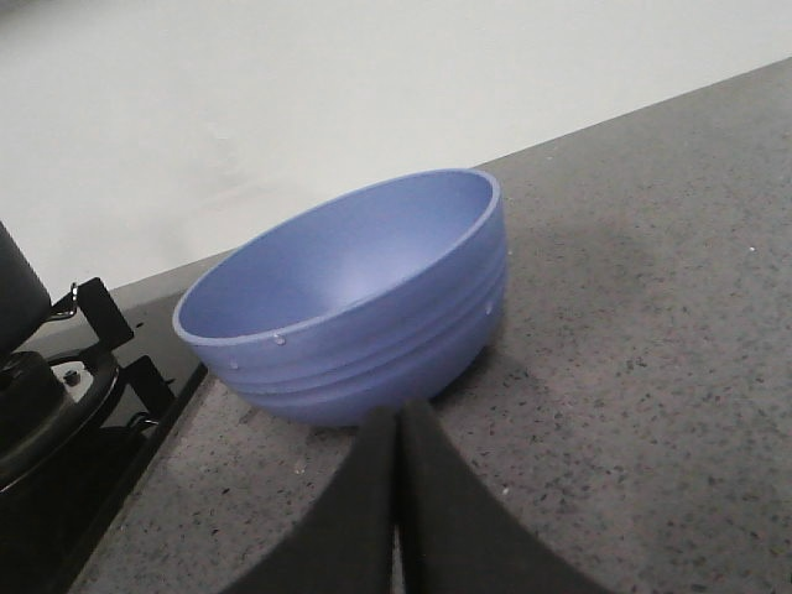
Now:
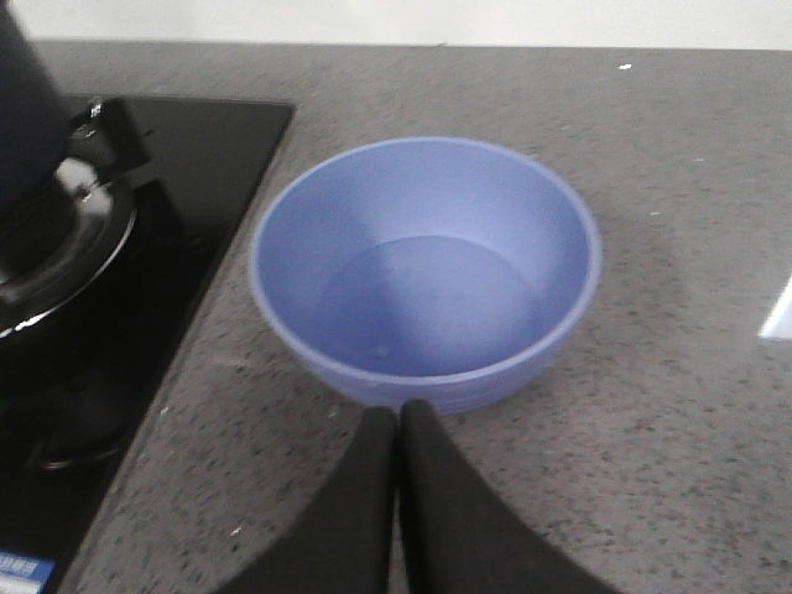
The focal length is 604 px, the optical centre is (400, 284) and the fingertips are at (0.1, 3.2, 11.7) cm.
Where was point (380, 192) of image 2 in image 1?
[316, 258]
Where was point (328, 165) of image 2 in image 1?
[255, 240]
